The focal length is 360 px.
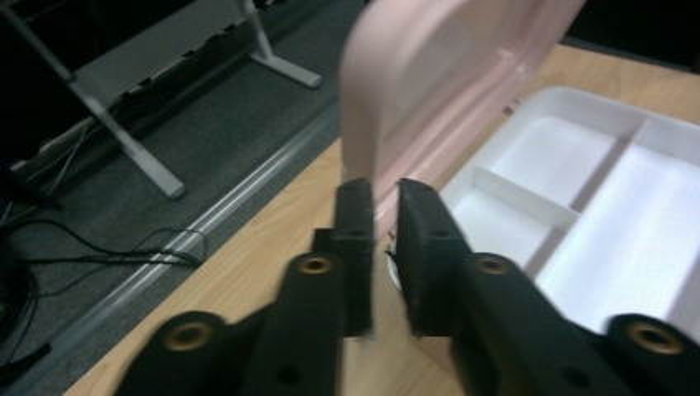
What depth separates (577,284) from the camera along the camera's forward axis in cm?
21.9

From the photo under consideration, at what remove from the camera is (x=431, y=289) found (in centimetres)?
7.9

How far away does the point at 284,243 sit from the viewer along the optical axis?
40.4 cm

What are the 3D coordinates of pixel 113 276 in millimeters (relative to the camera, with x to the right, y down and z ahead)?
(-778, 256, 1169)

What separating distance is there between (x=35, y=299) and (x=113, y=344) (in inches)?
15.17

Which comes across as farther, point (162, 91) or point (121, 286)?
point (162, 91)

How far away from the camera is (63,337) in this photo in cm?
106.5

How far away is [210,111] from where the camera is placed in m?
1.63

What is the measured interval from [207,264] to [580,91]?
39.7 cm

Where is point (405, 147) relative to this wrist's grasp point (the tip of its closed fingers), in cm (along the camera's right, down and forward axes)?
(2.5, -3.9, 11.3)

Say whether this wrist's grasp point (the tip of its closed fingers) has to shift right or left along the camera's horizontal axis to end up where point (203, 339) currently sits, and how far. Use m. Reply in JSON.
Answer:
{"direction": "left", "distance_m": 0.033}

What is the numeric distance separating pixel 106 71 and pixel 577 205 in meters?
1.66

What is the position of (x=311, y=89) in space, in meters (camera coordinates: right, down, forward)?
(-0.171, -0.480, 1.584)

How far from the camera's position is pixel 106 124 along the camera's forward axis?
135.7cm

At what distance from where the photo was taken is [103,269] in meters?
1.19

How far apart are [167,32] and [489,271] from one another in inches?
69.27

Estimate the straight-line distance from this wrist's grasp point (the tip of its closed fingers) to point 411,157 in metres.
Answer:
0.12

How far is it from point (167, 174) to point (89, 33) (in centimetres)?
63.0

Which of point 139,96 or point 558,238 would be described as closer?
point 558,238

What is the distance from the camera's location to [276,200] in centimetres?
44.3

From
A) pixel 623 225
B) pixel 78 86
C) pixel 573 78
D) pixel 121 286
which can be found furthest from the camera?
pixel 78 86

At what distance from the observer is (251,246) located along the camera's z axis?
40.9 centimetres

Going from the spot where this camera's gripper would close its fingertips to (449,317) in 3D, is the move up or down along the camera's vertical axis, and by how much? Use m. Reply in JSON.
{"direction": "down", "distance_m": 0.019}

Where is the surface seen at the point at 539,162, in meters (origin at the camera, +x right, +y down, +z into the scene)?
(0.145, -0.028, 0.275)

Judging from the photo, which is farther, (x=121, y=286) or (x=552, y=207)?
(x=121, y=286)

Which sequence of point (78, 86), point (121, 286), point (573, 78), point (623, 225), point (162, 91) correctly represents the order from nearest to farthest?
point (623, 225)
point (573, 78)
point (121, 286)
point (78, 86)
point (162, 91)

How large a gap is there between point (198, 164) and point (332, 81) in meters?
0.67
